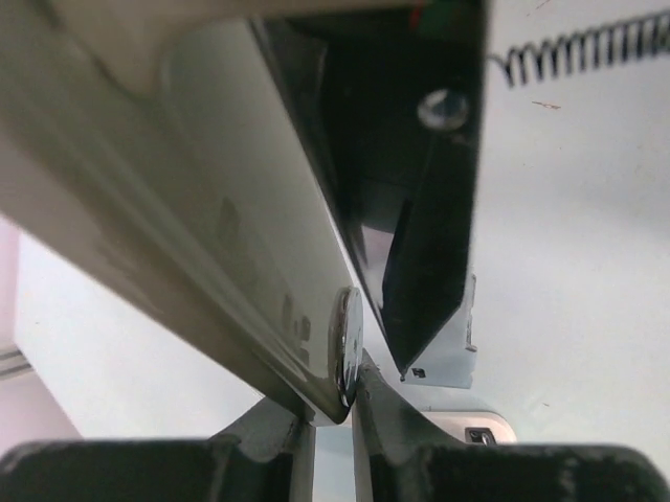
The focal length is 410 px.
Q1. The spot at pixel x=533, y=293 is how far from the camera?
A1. approx. 6.9 inches

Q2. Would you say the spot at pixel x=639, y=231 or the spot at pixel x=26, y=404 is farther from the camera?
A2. the spot at pixel x=26, y=404

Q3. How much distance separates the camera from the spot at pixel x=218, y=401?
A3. approx. 12.7 inches

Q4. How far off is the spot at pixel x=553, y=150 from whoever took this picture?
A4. approx. 6.3 inches

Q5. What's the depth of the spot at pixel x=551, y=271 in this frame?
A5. approx. 6.7 inches

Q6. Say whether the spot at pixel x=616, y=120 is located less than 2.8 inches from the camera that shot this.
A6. no

